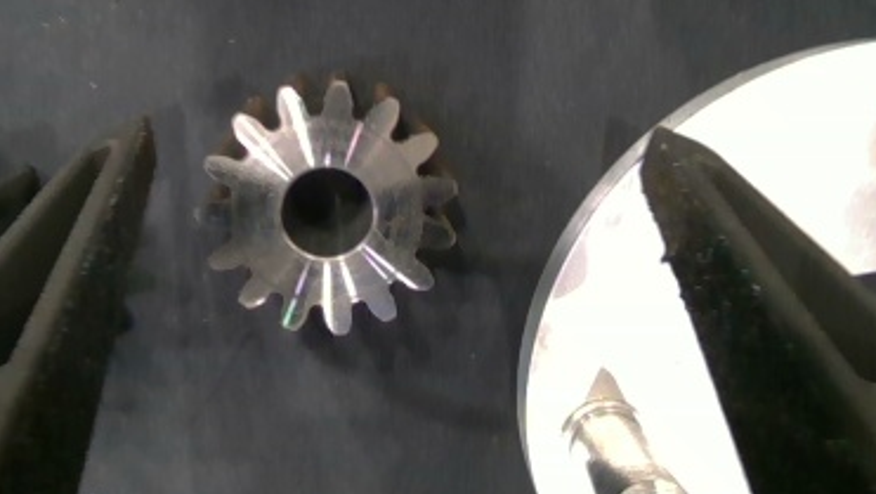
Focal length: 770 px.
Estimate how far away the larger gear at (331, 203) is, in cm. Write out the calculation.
Actual size ≈ 4.1 cm
Opposite edges: (326, 91), (338, 334)
Size in the image = √((338 − 326)² + (334 − 91)²) = 243 px
Distance from the camera = focal length × actual size ÷ size in the image = 770 × 4.1 ÷ 243 = 13.0 cm
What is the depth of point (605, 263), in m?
0.146
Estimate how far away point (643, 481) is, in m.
0.128
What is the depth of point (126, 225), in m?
0.109
